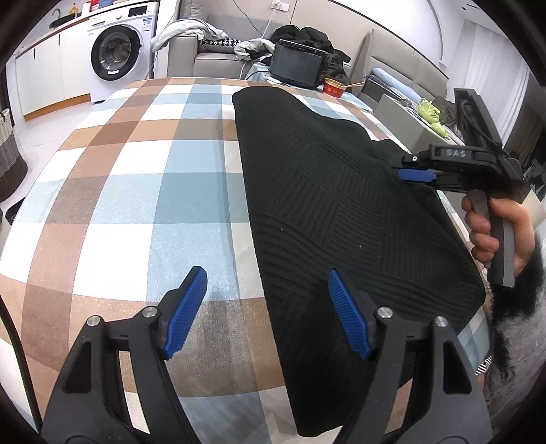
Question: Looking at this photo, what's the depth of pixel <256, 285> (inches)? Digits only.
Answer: 5.8

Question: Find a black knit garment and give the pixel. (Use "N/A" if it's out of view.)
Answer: <334, 212>

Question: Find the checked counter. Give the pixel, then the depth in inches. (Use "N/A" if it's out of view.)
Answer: <136, 191>, 7.2 in

